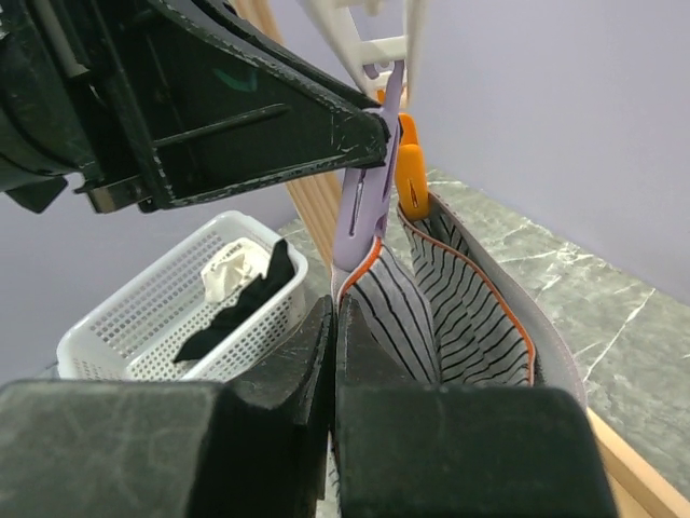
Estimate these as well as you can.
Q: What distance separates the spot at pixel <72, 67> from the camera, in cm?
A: 13.6
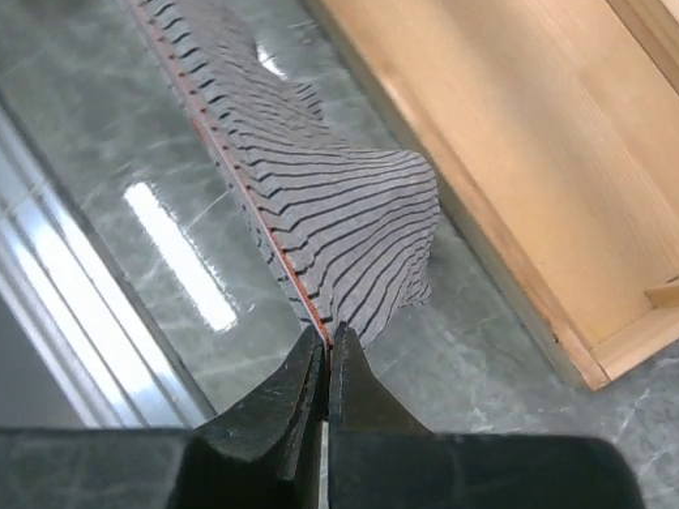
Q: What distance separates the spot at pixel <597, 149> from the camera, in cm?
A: 43.4
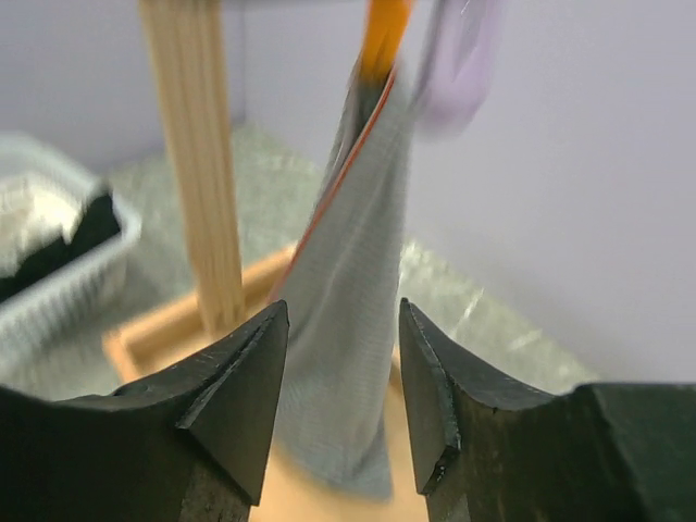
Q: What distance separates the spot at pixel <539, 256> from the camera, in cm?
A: 51.4
